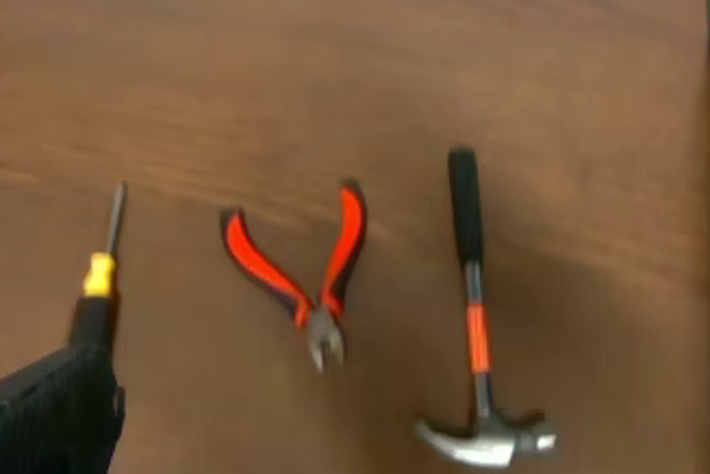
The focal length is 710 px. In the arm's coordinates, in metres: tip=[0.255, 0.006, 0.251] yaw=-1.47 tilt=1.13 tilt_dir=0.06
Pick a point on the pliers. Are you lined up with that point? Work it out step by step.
Pliers: at (315, 316)
Going straight down, the gripper lands: below the image
Offset right in the image: about -0.052 m
Offset up in the image: about 0.122 m
Image right, in the arm's axes = (cos(yaw), sin(yaw)) = (cos(-1.47), sin(-1.47)) = (0.101, -0.995)
Image up, in the arm's axes = (-sin(yaw), cos(yaw)) = (0.995, 0.101)
Move = offset right * image right + offset up * image up = -0.052 * (0.101, -0.995) + 0.122 * (0.995, 0.101) = (0.116, 0.064) m
New position = tip + move = (0.255, 0.006) + (0.116, 0.064) = (0.371, 0.070) m
Length of the move = sqrt(0.116^2 + 0.064^2) = 0.132 m
Lined up (within 0.02 m)? 0.132 >= 0.02, so no
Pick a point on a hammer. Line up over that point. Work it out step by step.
Hammer: at (498, 435)
Going straight down, the gripper lands: below the image
Offset right in the image: about 0.041 m
Offset up in the image: about 0.064 m
Image right, in the arm's axes = (cos(yaw), sin(yaw)) = (cos(-1.47), sin(-1.47)) = (0.101, -0.995)
Image up, in the arm's axes = (-sin(yaw), cos(yaw)) = (0.995, 0.101)
Move = offset right * image right + offset up * image up = 0.041 * (0.101, -0.995) + 0.064 * (0.995, 0.101) = (0.068, -0.034) m
New position = tip + move = (0.255, 0.006) + (0.068, -0.034) = (0.323, -0.028) m
Length of the move = sqrt(0.068^2 + (-0.034)^2) = 0.076 m
Lined up to begin with (within 0.02 m)? 0.076 >= 0.02, so no
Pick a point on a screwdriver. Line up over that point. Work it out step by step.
Screwdriver: at (98, 305)
Going straight down, the gripper lands: below the image
Offset right in the image: about -0.161 m
Offset up in the image: about 0.121 m
Image right, in the arm's axes = (cos(yaw), sin(yaw)) = (cos(-1.47), sin(-1.47)) = (0.101, -0.995)
Image up, in the arm's axes = (-sin(yaw), cos(yaw)) = (0.995, 0.101)
Move = offset right * image right + offset up * image up = -0.161 * (0.101, -0.995) + 0.121 * (0.995, 0.101) = (0.104, 0.172) m
New position = tip + move = (0.255, 0.006) + (0.104, 0.172) = (0.359, 0.178) m
Length of the move = sqrt(0.104^2 + 0.172^2) = 0.201 m
Lined up to begin with (within 0.02 m)? 0.201 >= 0.02, so no
